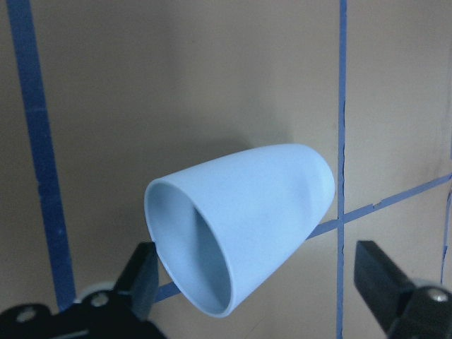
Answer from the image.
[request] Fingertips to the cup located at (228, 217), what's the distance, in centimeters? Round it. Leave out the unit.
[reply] 2
